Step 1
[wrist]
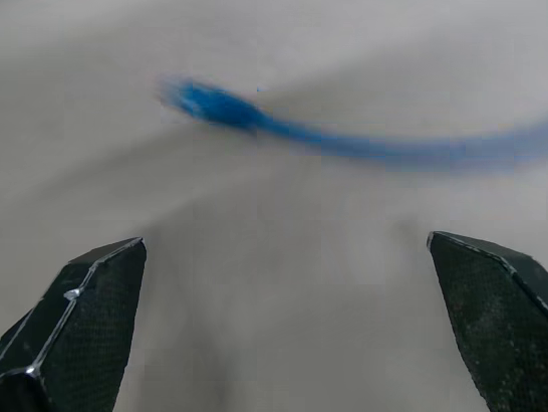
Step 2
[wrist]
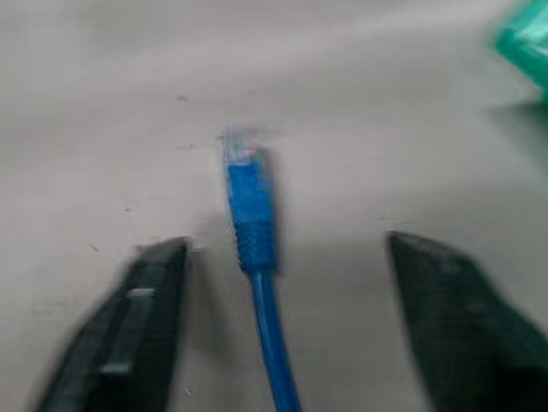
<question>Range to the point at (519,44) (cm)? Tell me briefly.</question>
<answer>Somewhere near 11.0 centimeters.</answer>
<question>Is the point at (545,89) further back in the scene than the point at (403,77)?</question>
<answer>no</answer>
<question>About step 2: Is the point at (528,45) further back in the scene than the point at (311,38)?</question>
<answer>no</answer>
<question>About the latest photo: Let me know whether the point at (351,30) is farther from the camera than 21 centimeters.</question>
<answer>no</answer>
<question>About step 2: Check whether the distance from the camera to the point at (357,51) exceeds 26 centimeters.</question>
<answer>no</answer>
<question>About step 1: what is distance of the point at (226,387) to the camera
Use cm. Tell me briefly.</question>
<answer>9.5 centimeters or so.</answer>
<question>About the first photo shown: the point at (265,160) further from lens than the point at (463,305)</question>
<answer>yes</answer>
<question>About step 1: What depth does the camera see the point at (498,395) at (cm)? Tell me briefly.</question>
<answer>7.4 centimeters, roughly.</answer>
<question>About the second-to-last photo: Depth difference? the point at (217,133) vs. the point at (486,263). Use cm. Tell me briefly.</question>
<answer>Something like 6.2 centimeters.</answer>
